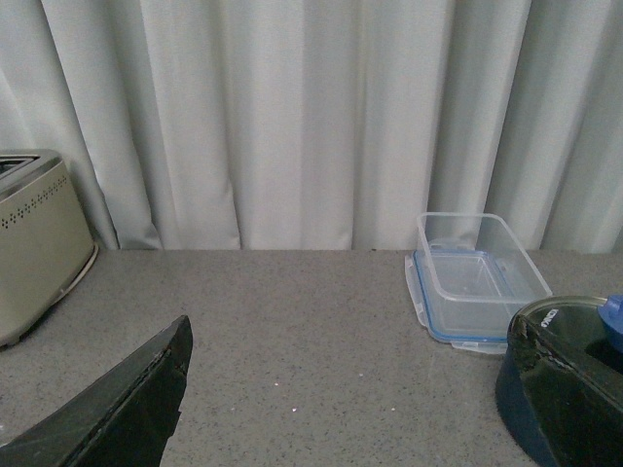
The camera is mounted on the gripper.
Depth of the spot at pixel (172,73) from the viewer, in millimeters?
Approx. 508 mm.
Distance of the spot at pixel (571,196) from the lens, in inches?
Approx. 25.1 in.
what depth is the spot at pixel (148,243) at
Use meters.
Approx. 0.651 m.
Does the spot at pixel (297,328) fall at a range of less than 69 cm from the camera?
Yes.
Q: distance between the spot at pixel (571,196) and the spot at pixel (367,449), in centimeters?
Approx. 54.3 cm.
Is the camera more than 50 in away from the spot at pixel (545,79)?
No.
